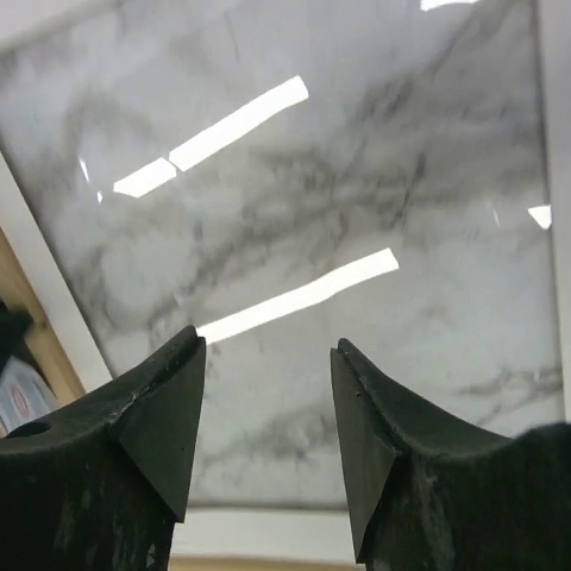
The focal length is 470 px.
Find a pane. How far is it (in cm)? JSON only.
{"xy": [211, 154], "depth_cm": 22.3}
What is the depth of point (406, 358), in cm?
24.4
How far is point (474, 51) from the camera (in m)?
0.178
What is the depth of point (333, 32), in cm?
18.8
